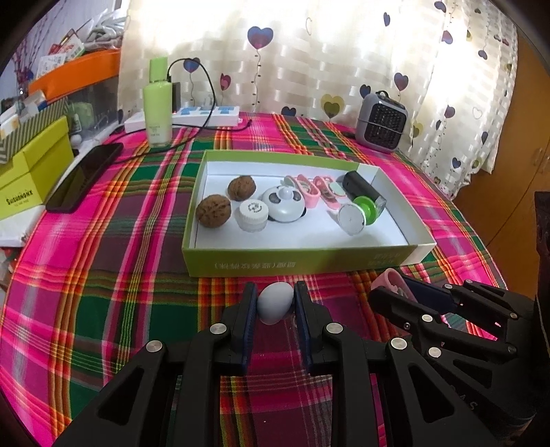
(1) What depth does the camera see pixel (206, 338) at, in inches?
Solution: Somewhere near 2.8in.
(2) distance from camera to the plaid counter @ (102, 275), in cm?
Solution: About 13.6cm from the camera.
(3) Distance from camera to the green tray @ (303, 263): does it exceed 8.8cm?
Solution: yes
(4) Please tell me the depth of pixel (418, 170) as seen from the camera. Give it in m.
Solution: About 0.422m from the camera.
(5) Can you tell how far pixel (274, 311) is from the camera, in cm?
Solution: I'd estimate 10.4cm.
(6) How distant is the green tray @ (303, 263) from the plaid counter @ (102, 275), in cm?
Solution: About 17.2cm, straight-line.
